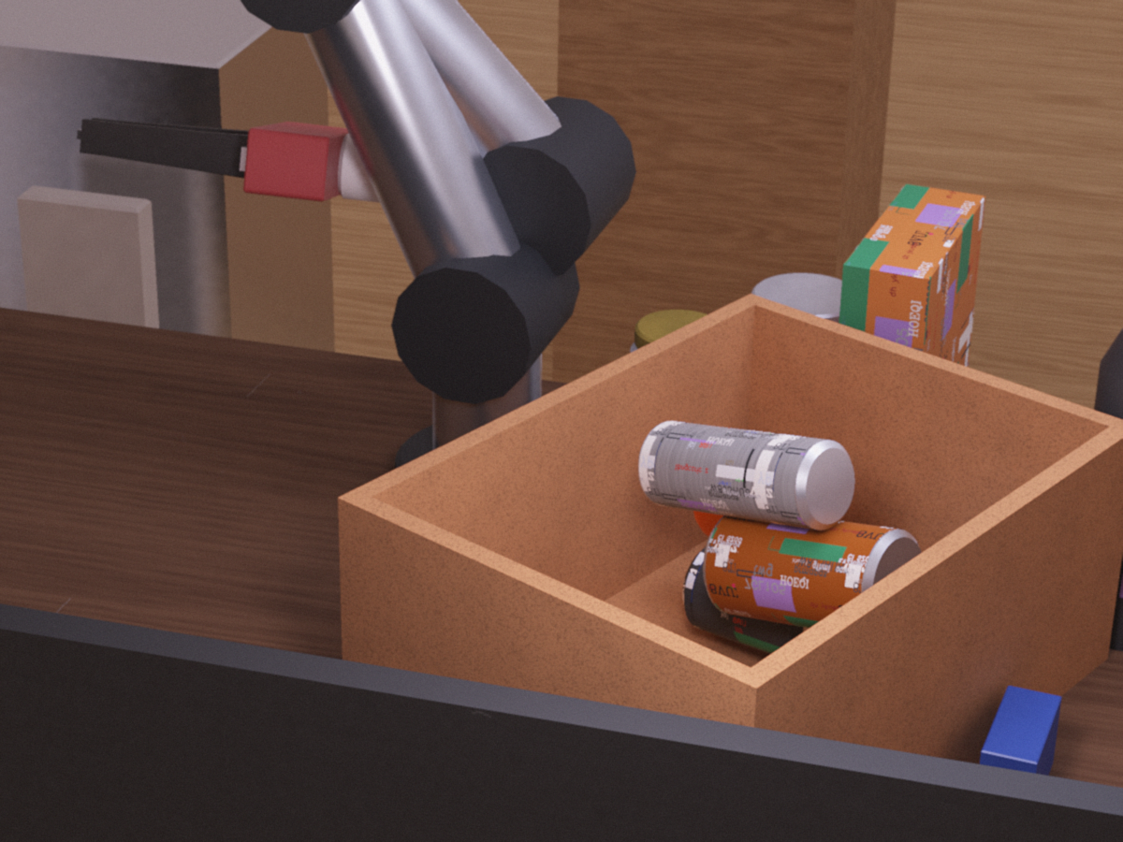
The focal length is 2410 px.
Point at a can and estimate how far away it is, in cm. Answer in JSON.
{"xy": [747, 474], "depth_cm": 141.4}
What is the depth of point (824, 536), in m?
1.42
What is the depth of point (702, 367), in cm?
162.0
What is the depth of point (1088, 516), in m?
1.47
